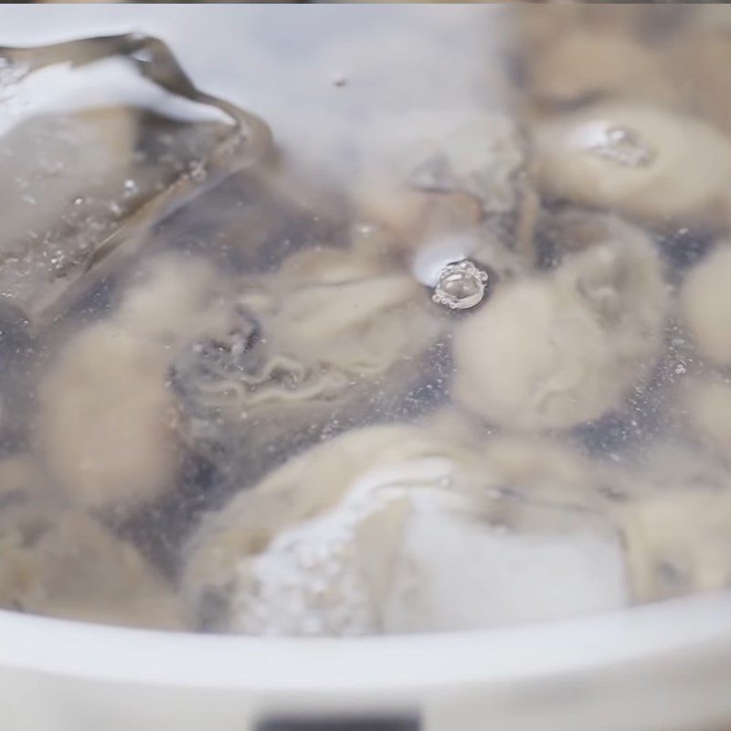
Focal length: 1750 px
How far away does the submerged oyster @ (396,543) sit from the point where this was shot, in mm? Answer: 266mm, roughly.
